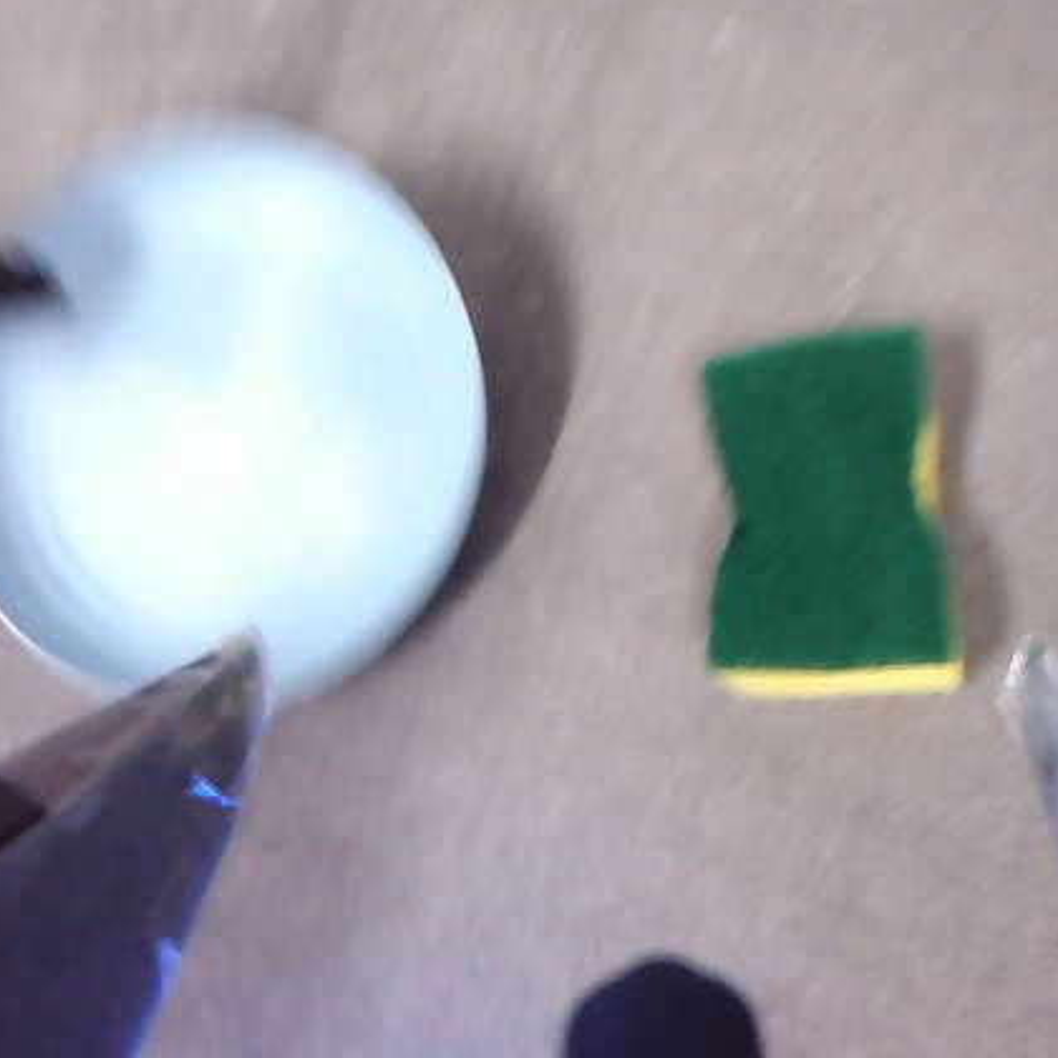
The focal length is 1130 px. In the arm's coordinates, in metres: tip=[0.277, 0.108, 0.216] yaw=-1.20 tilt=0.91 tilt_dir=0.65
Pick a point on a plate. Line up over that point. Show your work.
Plate: pixel (220, 419)
Where the gripper would land: (891, 886)
Error right in the image ≈ -0.234 m
Error up in the image ≈ 0.171 m
Image right, in the arm's axes = (cos(yaw), sin(yaw)) = (cos(-1.20), sin(-1.20)) = (0.362, -0.932)
Image up, in the arm's axes = (-sin(yaw), cos(yaw)) = (0.932, 0.362)
Move = error right · image right + error up · image up = -0.234 · (0.362, -0.932) + 0.171 · (0.932, 0.362) = (0.075, 0.280) m
Goal = tip + move = (0.277, 0.108) + (0.075, 0.280) = (0.352, 0.388) m
Distance to move = √(0.075² + 0.280²) = 0.290 m
Already lined up (within 0.02 m)? 0.290 ≥ 0.02, so no
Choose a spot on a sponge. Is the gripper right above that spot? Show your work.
Sponge: pixel (835, 510)
Where the gripper would land: (891, 886)
Error right in the image ≈ -0.001 m
Error up in the image ≈ 0.093 m
Image right, in the arm's axes = (cos(yaw), sin(yaw)) = (cos(-1.20), sin(-1.20)) = (0.362, -0.932)
Image up, in the arm's axes = (-sin(yaw), cos(yaw)) = (0.932, 0.362)
Move = error right · image right + error up · image up = -0.001 · (0.362, -0.932) + 0.093 · (0.932, 0.362) = (0.086, 0.035) m
Goal = tip + move = (0.277, 0.108) + (0.086, 0.035) = (0.363, 0.143) m
Distance to move = √(0.086² + 0.035²) = 0.093 m
Lined up (within 0.02 m)? 0.093 ≥ 0.02, so no
